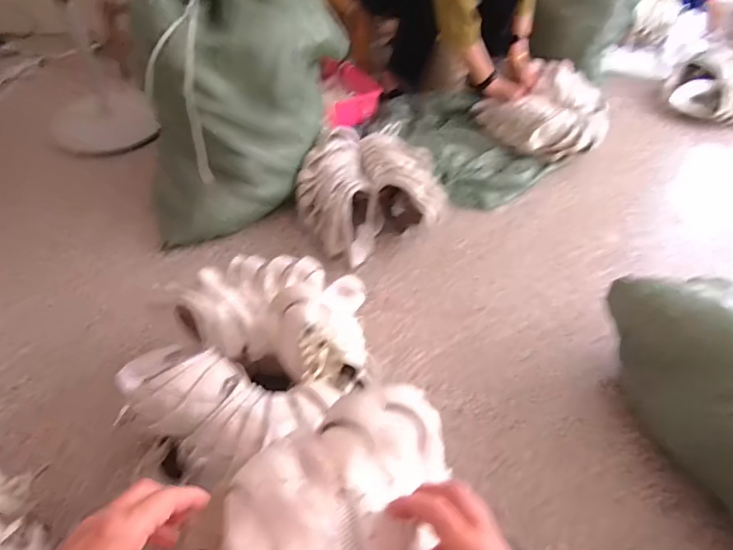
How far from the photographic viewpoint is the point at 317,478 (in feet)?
1.26

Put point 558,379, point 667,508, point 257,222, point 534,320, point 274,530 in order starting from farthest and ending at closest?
point 257,222, point 534,320, point 558,379, point 667,508, point 274,530

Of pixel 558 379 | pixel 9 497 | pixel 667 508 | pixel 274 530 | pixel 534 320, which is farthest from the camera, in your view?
pixel 534 320

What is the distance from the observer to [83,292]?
1.16 meters

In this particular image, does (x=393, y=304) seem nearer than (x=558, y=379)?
No

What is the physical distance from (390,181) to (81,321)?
810 mm

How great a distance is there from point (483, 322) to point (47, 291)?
102.0 cm

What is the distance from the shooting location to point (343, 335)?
2.812 feet

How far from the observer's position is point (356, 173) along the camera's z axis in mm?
1348

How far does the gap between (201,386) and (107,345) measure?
0.46 meters

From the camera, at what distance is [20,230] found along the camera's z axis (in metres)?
1.24

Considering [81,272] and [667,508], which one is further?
[81,272]

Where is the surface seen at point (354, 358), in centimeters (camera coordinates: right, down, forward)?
(-2.0, 14.3, 84.9)

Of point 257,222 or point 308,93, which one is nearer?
point 308,93

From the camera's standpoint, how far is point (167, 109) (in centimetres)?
113.4

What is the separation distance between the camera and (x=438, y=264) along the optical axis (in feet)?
4.21

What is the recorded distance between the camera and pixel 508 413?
1009mm

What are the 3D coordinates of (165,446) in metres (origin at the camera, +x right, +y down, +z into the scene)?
(-0.339, 0.290, 0.838)

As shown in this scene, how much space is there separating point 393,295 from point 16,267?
34.84 inches

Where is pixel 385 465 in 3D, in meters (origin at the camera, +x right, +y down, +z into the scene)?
(0.015, 0.153, 0.400)

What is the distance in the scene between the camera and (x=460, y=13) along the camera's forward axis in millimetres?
1518

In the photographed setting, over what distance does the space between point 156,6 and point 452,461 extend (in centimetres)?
108.6

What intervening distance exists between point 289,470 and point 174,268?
3.199 feet
